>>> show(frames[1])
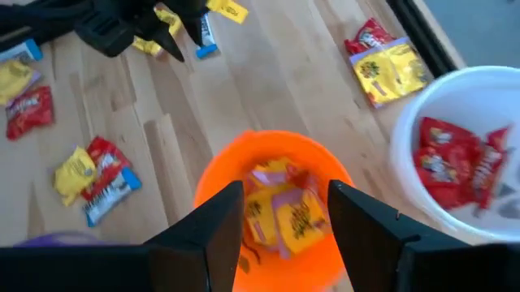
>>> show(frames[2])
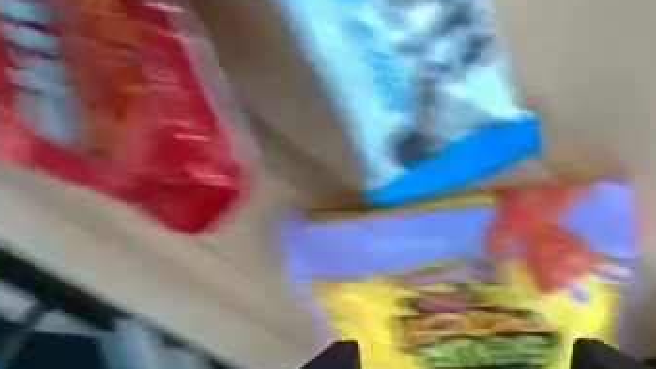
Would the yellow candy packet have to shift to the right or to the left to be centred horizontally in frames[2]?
left
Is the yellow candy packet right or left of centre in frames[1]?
left
